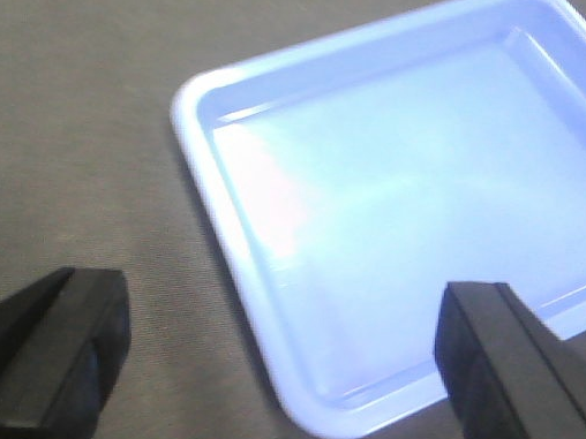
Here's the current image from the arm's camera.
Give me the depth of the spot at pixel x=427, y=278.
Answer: It's roughly 14.4 inches from the lens.
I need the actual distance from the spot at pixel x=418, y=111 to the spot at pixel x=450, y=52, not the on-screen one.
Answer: Best guess: 2.9 inches.
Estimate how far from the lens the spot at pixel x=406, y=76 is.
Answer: Depth: 17.9 inches.
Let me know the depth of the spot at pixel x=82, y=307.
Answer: I'd estimate 4.0 inches.
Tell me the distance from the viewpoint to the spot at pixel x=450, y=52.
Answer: Roughly 18.5 inches.
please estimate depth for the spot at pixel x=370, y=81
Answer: Depth: 17.8 inches.
